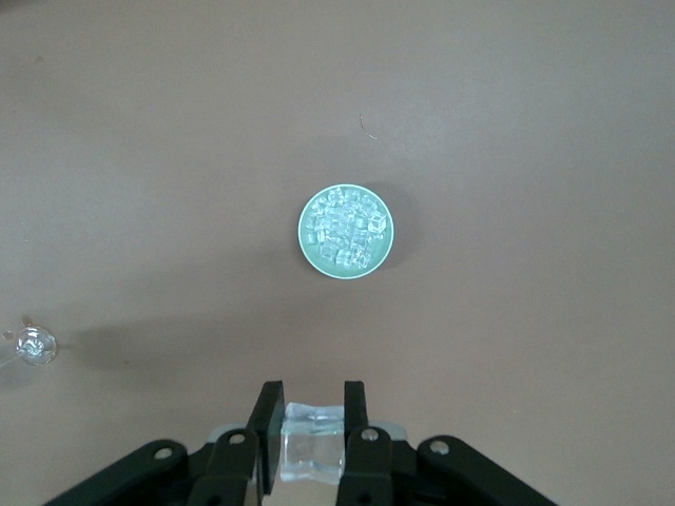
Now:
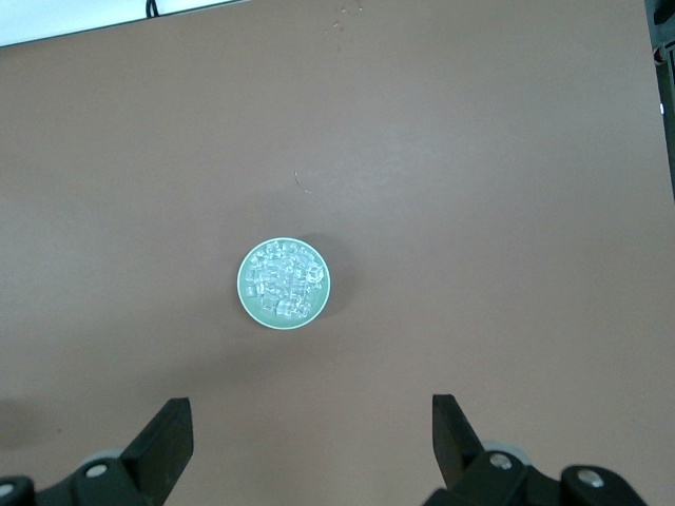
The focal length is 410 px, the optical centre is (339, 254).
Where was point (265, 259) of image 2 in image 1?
[326, 207]
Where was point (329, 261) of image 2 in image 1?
[393, 211]
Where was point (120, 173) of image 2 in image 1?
[182, 113]
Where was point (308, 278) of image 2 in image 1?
[370, 228]
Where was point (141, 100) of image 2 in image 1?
[204, 35]
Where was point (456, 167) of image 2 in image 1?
[536, 113]
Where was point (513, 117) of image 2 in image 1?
[608, 56]
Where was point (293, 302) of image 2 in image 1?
[353, 251]
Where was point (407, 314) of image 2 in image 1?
[470, 270]
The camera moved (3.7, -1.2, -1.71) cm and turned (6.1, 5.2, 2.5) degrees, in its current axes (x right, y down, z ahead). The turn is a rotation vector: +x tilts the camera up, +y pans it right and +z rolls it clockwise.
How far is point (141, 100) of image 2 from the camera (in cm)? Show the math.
In image 1: (204, 35)
Lens distortion: small
Corrected for the turn = (204, 35) rotated by (-6.1, -5.2, -2.5) degrees = (161, 89)
Parallax in x = 161 − 141 = 20 px
Pixels from centre = 161 − 339 = -178 px
Depth = (focal length × move right − pixels from centre × move ahead) / parallax = (410 × 3.7 − (-178) × (-1.71)) / 20 = (1517 − 304.38) / 20 = 1212.62 / 20 = 60.6 cm
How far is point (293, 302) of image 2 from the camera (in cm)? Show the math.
In image 1: (353, 251)
Lens distortion: small
Corrected for the turn = (353, 251) rotated by (-6.1, -5.2, -2.5) degrees = (317, 295)
Parallax in x = 317 − 293 = 24 px
Pixels from centre = 317 − 339 = -22 px
Depth = (focal length × move right − pixels from centre × move ahead) / parallax = (410 × 3.7 − (-22) × (-1.71)) / 24 = (1517 − 37.62) / 24 = 1479.38 / 24 = 61.6 cm
